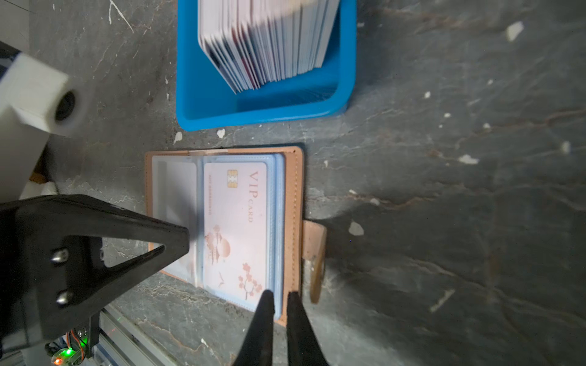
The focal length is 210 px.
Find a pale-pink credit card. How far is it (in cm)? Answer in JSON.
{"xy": [235, 182], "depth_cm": 13.9}
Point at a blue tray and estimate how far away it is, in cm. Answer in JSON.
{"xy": [314, 94], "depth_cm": 11.6}
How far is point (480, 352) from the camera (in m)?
0.086
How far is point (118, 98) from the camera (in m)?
0.229
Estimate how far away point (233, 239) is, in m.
0.141
